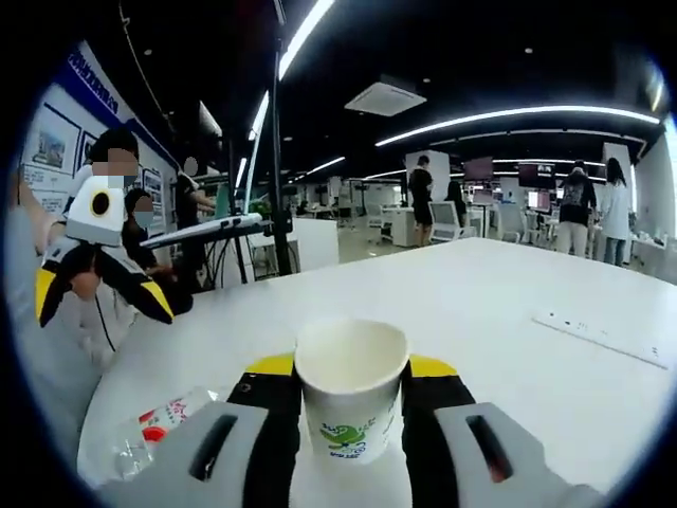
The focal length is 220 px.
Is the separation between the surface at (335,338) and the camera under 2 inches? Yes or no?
no
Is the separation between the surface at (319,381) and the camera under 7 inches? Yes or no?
yes
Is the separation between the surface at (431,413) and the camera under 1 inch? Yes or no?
no
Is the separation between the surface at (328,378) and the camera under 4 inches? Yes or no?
yes
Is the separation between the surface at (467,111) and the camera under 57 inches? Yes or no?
no
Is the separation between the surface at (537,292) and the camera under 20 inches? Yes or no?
yes
